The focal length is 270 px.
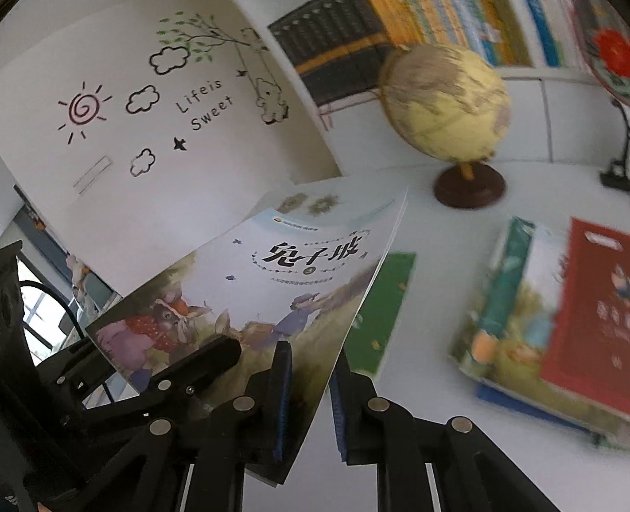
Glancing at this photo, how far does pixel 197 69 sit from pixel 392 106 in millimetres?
1734

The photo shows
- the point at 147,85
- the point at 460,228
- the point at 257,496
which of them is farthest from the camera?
the point at 147,85

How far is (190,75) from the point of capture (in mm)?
1362

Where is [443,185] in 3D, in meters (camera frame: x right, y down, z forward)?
(0.226, -0.129, 0.434)

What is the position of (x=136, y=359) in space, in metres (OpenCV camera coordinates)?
(-0.101, 0.056, 0.122)

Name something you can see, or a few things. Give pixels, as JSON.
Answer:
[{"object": "bookshelf", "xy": [391, 25]}]

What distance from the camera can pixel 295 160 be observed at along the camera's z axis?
7.079 ft

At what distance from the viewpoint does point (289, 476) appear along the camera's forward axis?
22.3cm

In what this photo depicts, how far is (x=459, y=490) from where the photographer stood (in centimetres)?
3.9

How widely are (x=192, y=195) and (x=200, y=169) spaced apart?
0.573 ft

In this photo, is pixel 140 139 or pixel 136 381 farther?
pixel 140 139

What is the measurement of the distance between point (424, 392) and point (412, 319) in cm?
9.3

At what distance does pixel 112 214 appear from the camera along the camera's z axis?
110.6 cm

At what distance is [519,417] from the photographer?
0.164m

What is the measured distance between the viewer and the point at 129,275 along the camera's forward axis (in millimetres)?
1191

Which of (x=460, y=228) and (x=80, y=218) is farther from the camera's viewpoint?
(x=80, y=218)

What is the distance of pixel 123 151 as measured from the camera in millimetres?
1116

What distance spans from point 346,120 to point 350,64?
130mm
